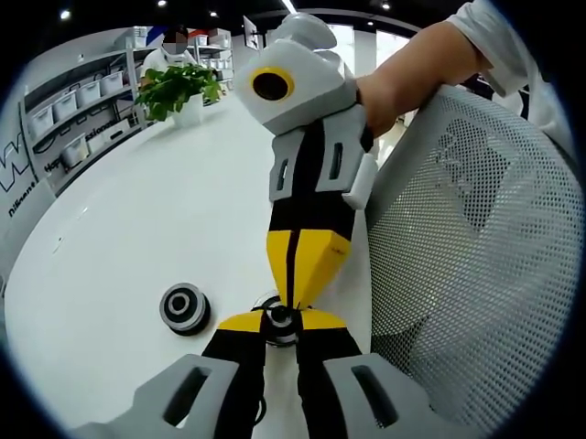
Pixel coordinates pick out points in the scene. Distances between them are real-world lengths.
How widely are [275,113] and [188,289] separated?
0.149 metres

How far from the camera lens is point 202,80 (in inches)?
20.73

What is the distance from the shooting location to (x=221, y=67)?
284.7 cm

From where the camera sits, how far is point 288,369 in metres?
0.107

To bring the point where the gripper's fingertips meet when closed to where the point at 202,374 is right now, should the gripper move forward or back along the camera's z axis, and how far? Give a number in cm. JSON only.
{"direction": "back", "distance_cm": 6.8}

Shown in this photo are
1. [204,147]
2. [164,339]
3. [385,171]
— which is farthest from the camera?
[204,147]

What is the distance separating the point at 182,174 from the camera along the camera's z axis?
0.317m

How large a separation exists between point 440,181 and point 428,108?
0.095m

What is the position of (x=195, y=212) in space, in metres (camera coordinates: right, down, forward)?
(-0.121, -0.013, 0.232)

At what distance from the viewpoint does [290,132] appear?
146 mm

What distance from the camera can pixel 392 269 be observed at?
181mm

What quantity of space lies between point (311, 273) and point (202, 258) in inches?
4.89

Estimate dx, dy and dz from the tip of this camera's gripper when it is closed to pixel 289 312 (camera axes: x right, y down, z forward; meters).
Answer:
(-0.003, 0.004, 0.009)

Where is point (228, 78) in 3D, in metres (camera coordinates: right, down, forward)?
(-1.321, -3.159, 3.239)

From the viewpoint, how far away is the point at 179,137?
0.528 meters

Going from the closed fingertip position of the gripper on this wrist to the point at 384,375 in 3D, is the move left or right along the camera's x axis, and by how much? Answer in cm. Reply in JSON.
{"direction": "right", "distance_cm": 2.8}

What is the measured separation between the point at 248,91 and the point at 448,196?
0.190 meters

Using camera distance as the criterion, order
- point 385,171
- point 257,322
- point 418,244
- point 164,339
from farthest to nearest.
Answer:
point 385,171
point 418,244
point 164,339
point 257,322

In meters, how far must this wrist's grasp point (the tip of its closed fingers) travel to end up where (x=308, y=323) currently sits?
0.028

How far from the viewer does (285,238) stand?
122 millimetres

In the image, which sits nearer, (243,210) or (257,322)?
(257,322)

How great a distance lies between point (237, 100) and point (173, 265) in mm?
1286

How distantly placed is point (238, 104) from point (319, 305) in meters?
1.087

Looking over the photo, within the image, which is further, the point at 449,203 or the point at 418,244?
the point at 418,244

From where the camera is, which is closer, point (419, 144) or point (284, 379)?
point (284, 379)

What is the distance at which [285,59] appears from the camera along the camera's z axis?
84mm

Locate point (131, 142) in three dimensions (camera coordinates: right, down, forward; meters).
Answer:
(-0.804, -0.410, 0.683)
